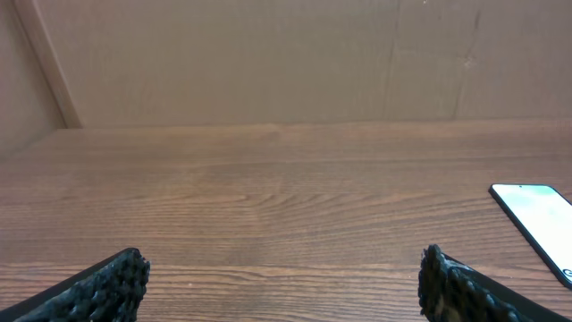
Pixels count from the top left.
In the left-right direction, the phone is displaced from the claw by 30.0 centimeters to the right.
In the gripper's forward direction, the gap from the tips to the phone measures 21.4 centimeters.
